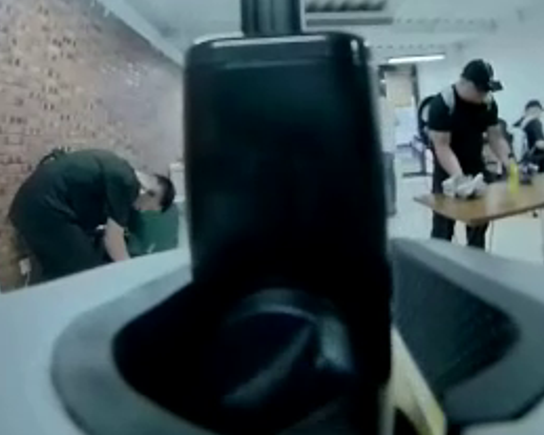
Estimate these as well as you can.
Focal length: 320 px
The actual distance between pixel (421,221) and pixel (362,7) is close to 2.62 m.
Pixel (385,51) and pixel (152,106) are 3.31 m apart.
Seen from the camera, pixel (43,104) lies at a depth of 1.72 m.
